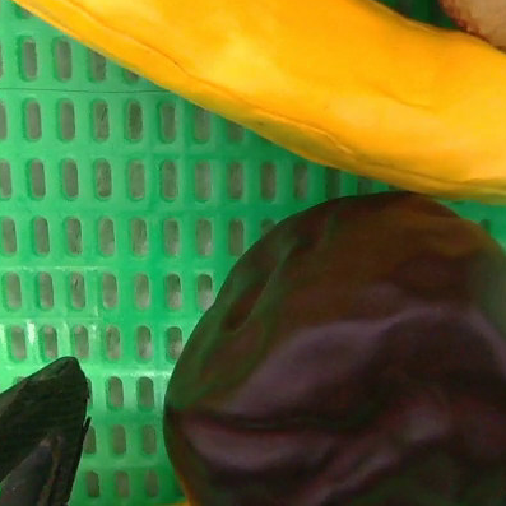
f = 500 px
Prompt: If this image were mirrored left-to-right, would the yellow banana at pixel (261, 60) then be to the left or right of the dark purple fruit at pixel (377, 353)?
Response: Right

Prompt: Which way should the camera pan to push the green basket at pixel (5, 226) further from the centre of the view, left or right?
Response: Right

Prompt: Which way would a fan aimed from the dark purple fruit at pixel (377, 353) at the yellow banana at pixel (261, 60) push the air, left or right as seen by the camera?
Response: Left

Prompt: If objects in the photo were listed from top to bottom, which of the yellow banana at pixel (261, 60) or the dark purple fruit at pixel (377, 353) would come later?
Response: The dark purple fruit

